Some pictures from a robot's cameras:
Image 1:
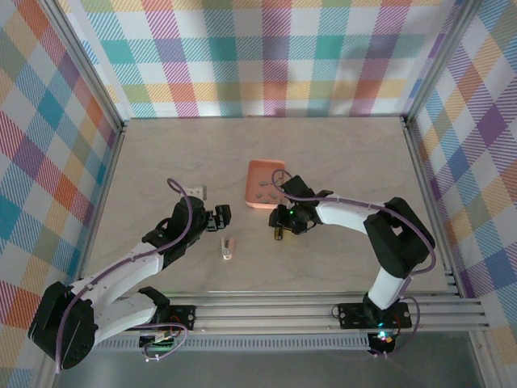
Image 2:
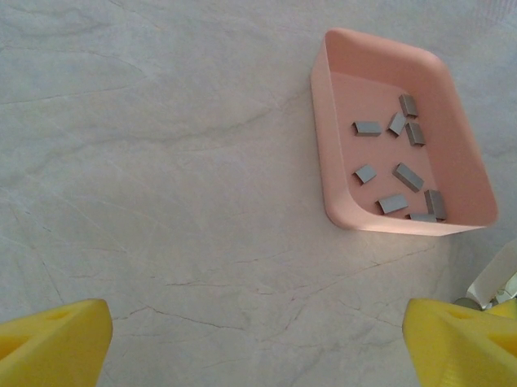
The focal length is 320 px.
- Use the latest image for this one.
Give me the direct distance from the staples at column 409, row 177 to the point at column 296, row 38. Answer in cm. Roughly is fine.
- The distance is about 18 cm.
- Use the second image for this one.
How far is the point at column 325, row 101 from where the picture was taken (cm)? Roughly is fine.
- I'd say 26 cm.
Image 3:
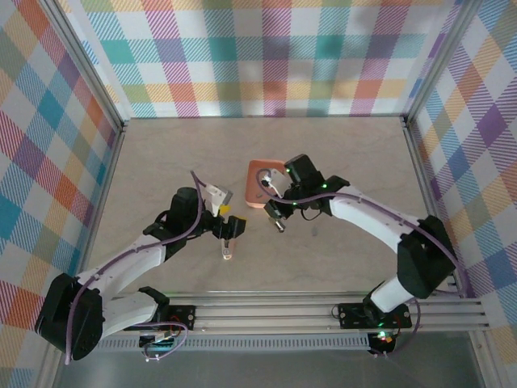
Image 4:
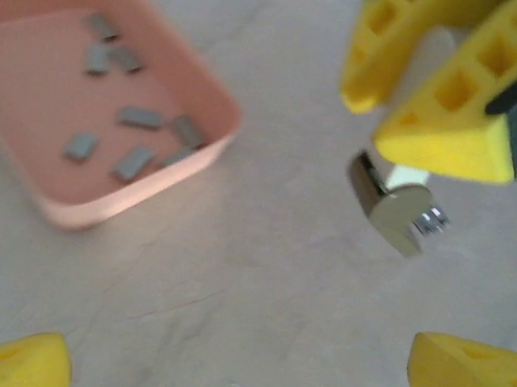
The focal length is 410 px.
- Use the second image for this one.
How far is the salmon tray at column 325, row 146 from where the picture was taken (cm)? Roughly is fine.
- I'd say 25 cm.
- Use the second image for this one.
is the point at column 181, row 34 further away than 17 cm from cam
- Yes
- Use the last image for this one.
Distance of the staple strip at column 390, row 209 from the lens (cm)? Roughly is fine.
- Roughly 16 cm.
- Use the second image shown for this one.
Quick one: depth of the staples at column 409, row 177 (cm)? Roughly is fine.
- Around 28 cm.
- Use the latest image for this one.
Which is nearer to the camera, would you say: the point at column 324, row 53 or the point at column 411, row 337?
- Looks like the point at column 411, row 337.
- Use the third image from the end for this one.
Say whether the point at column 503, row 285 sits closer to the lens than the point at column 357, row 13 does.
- Yes
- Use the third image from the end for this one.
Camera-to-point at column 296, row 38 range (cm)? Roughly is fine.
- Roughly 33 cm from the viewpoint.
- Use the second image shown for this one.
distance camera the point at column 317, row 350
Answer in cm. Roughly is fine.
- About 20 cm from the camera.
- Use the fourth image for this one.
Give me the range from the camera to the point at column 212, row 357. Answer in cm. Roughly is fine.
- It's 22 cm away.
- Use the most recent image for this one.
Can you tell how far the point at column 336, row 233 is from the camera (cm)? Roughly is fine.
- About 29 cm from the camera.
